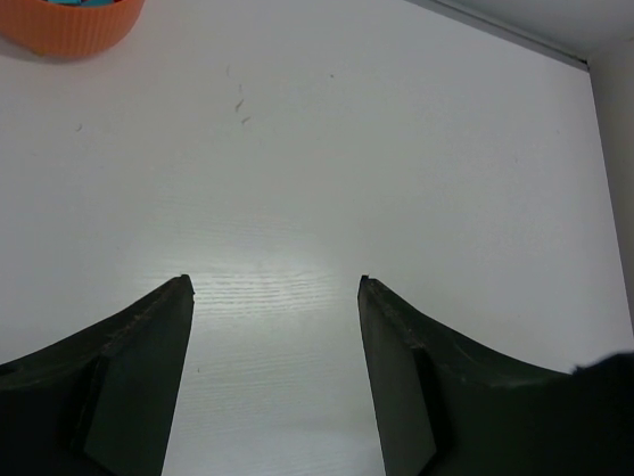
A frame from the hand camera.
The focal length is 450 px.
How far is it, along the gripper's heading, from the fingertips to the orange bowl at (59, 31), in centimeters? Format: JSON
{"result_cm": 26.3}
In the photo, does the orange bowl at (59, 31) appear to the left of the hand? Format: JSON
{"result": true}
